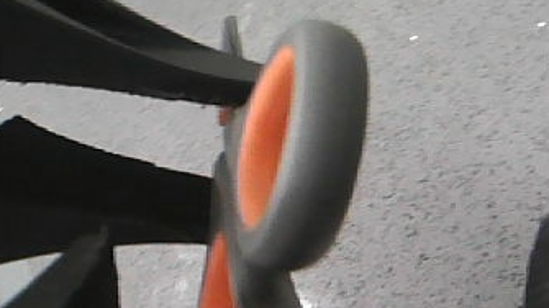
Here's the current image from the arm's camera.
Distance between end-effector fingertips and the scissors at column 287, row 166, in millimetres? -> Looks like 19 mm.
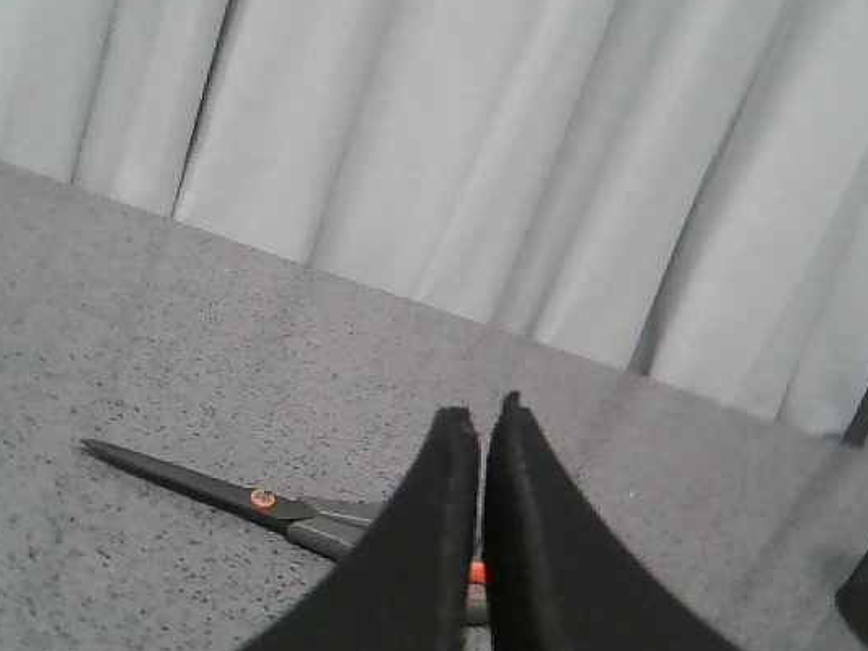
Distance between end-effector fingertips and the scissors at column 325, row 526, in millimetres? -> Looks like 266 mm.
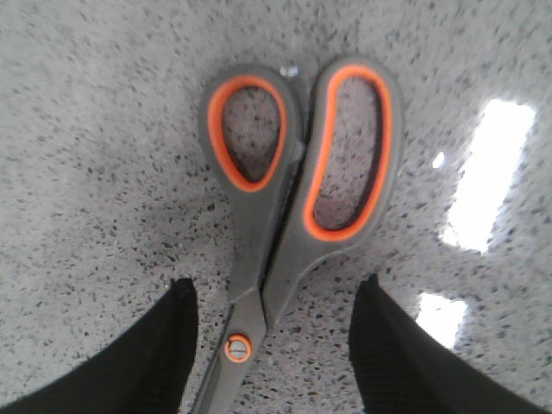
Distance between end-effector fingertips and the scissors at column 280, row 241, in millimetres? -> Looks like 48 mm.
